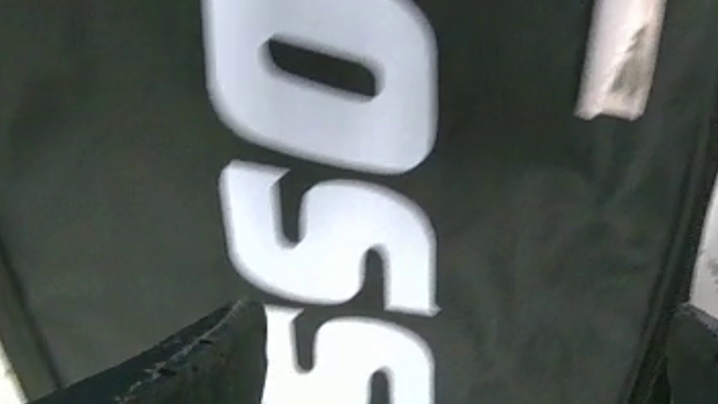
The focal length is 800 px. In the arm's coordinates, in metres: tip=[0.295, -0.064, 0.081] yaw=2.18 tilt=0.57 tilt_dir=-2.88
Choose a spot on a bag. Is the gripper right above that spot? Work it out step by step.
Bag: pixel (331, 21)
Going straight down, the gripper lands at: (413, 212)
Offset right in the image ~ -0.019 m
Offset up in the image ~ 0.048 m
Image right, in the arm's axes = (cos(yaw), sin(yaw)) = (cos(2.18), sin(2.18)) = (-0.572, 0.820)
Image up, in the arm's axes = (-sin(yaw), cos(yaw)) = (-0.820, -0.572)
Move = offset right * image right + offset up * image up = -0.019 * (-0.572, 0.820) + 0.048 * (-0.820, -0.572) = (-0.028, -0.043) m
Goal = tip + move = (0.295, -0.064) + (-0.028, -0.043) = (0.267, -0.107) m
Length of the move = sqrt((-0.028)**2 + (-0.043)**2) = 0.051 m
Lined up (within 0.02 m)? 0.051 >= 0.02, so no
